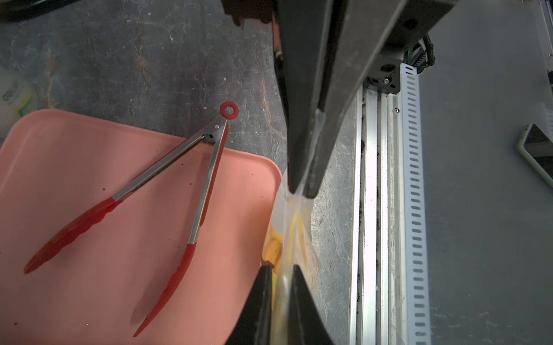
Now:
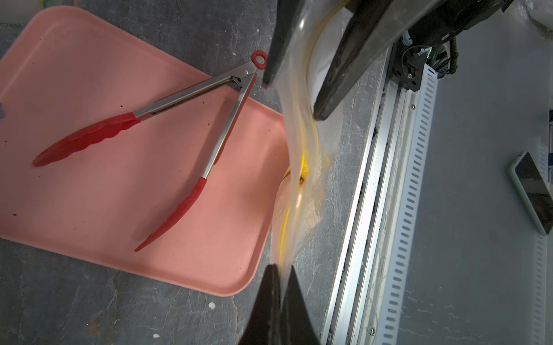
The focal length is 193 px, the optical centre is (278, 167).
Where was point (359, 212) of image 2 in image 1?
[362, 233]
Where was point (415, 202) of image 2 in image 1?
[420, 208]
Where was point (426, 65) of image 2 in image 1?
[402, 65]
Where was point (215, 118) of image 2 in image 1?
[196, 176]
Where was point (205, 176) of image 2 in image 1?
[192, 241]
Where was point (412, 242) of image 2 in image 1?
[426, 252]
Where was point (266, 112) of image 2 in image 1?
[245, 157]
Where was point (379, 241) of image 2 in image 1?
[390, 260]
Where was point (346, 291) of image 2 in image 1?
[364, 323]
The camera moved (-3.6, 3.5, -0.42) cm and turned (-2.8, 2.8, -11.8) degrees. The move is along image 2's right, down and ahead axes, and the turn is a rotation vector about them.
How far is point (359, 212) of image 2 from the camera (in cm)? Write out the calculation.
In image 1: (362, 233)
Lens distortion: small
Without the rotation = (362, 233) rotated by (2.8, -2.8, 11.8) degrees = (336, 236)
Parallax in y = 236 - 212 = 24 px
Pixels from centre = 236 - 167 = 69 px
Depth = (focal length * move down - pixels from centre * move ahead) / parallax = (193 * 3.5 - 69 * (-0.42)) / 24 = (675.5 - (-28.98)) / 24 = 704.48 / 24 = 29.4 cm
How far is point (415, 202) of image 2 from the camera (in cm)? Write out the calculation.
In image 1: (420, 208)
Lens distortion: small
Without the rotation = (420, 208) rotated by (2.8, -2.8, 11.8) degrees = (395, 223)
Parallax in y = 223 - 202 = 21 px
Pixels from centre = 223 - 167 = 56 px
Depth = (focal length * move down - pixels from centre * move ahead) / parallax = (193 * 3.5 - 56 * (-0.42)) / 21 = (675.5 - (-23.52)) / 21 = 699.02 / 21 = 33.3 cm
